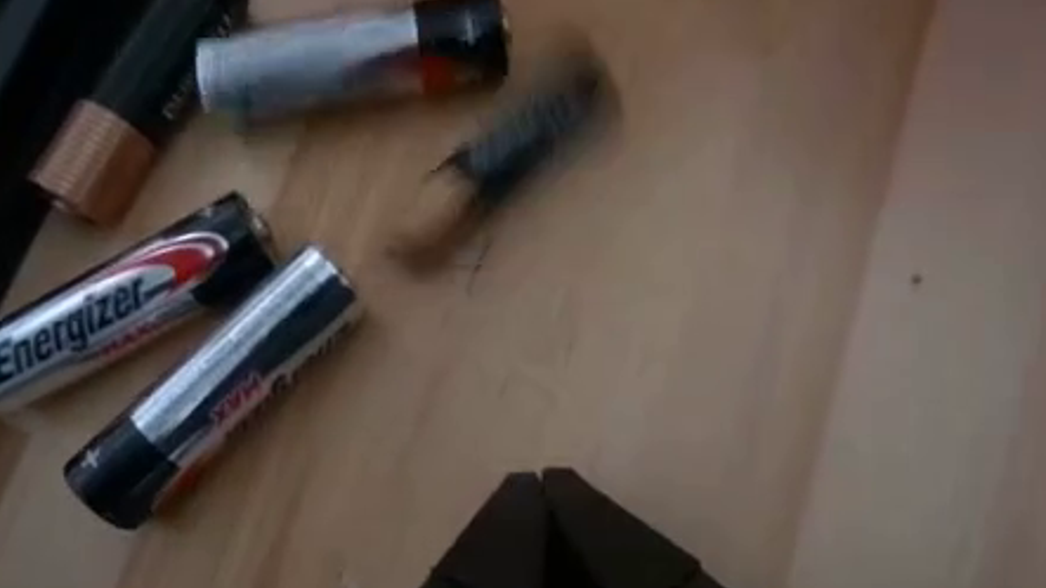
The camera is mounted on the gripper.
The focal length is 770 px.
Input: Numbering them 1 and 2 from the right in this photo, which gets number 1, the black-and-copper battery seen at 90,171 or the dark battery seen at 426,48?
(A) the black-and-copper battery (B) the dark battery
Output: (B) the dark battery
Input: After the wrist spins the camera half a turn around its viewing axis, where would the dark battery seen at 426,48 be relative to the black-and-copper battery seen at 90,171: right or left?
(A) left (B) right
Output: (A) left
